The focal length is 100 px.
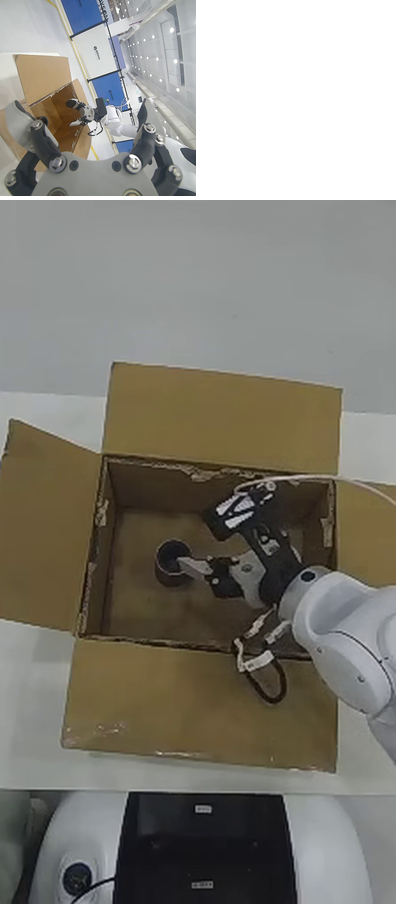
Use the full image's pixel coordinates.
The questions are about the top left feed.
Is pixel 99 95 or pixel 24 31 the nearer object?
pixel 24 31

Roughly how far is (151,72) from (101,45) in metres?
5.675

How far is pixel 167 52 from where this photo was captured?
5.214m

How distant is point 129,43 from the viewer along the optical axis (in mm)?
7248

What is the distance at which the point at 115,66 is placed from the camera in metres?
2.969

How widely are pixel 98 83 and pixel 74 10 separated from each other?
213.4 cm

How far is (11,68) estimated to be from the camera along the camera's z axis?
1.220 ft

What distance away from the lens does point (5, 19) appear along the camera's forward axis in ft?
3.267

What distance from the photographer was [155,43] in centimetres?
579.8

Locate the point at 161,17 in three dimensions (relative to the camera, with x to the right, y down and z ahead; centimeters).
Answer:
(326.6, -414.6, 482.3)

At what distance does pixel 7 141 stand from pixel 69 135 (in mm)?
234

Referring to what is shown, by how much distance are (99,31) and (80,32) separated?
0.534m

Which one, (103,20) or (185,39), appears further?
(185,39)

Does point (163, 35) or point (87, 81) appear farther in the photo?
point (163, 35)

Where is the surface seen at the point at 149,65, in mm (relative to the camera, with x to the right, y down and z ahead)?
(3670, -2304, 7017)

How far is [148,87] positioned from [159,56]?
7.422ft

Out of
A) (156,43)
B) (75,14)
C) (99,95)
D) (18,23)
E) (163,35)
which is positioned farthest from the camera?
(156,43)

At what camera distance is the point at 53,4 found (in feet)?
7.577

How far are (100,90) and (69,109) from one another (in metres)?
2.861

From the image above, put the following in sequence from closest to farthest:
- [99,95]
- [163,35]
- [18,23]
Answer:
[18,23] → [99,95] → [163,35]

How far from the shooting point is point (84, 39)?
109.24 inches

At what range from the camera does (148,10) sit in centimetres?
488.5

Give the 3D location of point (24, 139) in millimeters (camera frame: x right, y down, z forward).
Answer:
(-60, 35, 79)
